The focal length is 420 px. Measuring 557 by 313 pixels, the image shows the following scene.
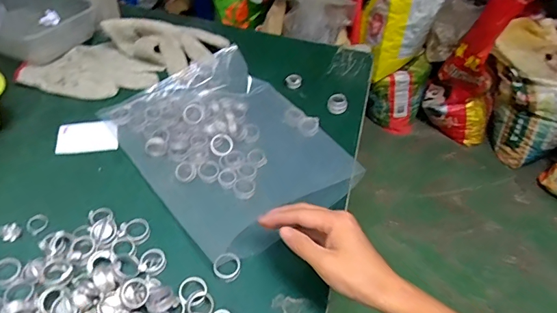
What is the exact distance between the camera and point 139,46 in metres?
0.644

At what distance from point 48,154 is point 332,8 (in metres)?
1.237

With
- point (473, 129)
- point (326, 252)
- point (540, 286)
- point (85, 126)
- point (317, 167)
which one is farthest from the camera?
point (473, 129)

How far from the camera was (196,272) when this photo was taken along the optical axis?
434 millimetres

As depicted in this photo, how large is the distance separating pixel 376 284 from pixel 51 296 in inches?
11.61

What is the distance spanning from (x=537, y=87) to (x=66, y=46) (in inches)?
62.18

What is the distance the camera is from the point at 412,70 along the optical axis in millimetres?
1707

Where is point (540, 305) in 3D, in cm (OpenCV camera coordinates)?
(79.7, 45.5, 127.9)

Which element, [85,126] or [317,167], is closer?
[317,167]

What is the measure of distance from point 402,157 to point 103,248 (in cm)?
140.2

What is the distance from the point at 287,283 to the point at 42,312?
0.746 ft

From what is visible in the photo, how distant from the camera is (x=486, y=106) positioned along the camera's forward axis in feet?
5.453

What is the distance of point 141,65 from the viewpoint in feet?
2.126

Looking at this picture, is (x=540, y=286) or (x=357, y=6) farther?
(x=357, y=6)

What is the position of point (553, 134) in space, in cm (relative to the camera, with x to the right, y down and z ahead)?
(102.6, -8.3, 156.8)

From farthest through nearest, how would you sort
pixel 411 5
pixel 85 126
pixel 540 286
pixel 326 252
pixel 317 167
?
1. pixel 411 5
2. pixel 540 286
3. pixel 85 126
4. pixel 317 167
5. pixel 326 252

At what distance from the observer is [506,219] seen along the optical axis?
1380 mm

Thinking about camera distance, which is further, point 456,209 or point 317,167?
point 456,209

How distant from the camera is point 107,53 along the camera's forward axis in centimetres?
65.9

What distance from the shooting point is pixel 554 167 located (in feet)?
5.138

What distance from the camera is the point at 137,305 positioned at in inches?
15.28

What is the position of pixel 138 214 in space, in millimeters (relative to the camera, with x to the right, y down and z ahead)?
(-156, 65, 469)

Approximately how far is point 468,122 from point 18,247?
163.3cm
